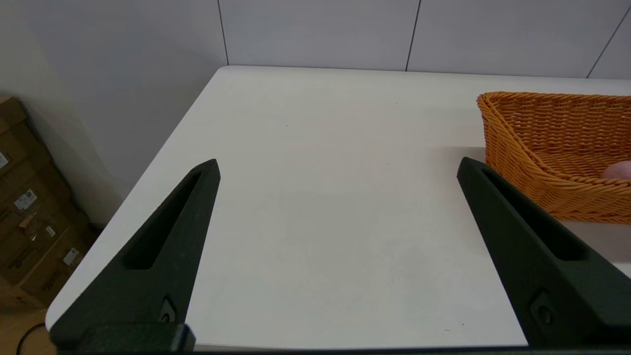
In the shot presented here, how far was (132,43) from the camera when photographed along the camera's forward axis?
2.209 feet

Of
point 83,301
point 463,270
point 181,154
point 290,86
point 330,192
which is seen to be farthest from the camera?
point 290,86

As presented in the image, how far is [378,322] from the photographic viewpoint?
0.912 ft

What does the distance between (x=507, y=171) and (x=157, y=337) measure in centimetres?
41.1

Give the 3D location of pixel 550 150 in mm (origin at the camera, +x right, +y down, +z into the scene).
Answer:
(347, -48, 474)

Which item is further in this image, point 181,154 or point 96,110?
point 96,110

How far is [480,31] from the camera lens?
65.9 centimetres

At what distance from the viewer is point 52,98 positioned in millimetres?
788

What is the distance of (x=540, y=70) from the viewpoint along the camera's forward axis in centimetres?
71.4

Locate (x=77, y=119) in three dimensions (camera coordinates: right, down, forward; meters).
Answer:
(-0.636, -0.164, 0.825)

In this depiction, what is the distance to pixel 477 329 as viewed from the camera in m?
0.276

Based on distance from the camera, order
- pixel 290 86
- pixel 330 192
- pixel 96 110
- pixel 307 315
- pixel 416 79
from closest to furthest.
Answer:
pixel 307 315, pixel 330 192, pixel 290 86, pixel 416 79, pixel 96 110

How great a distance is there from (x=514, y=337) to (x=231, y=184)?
338mm

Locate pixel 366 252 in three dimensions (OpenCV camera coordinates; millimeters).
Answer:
(49, 74, 334)

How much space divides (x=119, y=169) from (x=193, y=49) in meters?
0.463

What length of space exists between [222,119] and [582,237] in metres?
0.515

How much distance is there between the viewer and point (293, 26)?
0.652 meters

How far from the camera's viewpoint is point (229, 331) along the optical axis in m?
0.268

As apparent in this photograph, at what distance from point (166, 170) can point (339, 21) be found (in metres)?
0.456

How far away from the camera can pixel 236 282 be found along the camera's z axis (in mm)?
303

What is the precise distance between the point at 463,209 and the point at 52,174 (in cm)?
113.0

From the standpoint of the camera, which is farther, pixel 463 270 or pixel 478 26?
pixel 478 26

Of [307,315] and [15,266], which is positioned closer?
[307,315]
